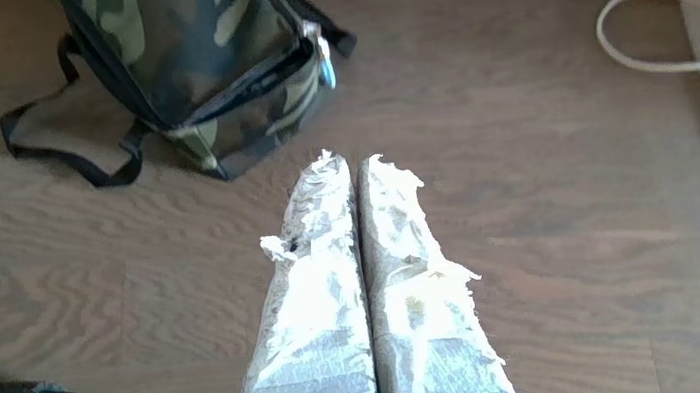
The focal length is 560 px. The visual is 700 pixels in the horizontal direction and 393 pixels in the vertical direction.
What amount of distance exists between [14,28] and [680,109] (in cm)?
92.8

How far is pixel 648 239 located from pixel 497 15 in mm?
355

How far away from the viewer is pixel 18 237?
691mm

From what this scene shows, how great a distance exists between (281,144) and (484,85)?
0.28 m

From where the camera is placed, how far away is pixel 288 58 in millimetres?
593

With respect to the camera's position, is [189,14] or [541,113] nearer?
[189,14]

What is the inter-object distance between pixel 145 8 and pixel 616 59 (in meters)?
0.60

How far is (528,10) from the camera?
31.64 inches

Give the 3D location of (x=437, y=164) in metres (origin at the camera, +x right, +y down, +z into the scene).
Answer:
(0.109, -0.040, 0.727)

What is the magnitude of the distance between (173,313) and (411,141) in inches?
14.57

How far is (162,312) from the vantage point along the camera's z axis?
0.66m

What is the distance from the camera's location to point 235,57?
582 mm

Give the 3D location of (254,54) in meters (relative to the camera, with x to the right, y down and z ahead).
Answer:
(-0.101, -0.148, 0.583)

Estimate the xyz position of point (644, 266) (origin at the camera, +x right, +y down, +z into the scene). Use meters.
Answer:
(0.346, 0.083, 0.688)

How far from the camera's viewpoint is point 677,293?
2.226ft

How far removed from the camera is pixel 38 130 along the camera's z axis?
29.10 inches

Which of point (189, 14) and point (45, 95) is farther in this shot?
point (45, 95)

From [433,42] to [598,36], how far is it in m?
0.22

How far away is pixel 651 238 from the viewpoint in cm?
69.9

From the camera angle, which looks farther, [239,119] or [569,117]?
[569,117]

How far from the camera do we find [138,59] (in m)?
0.58
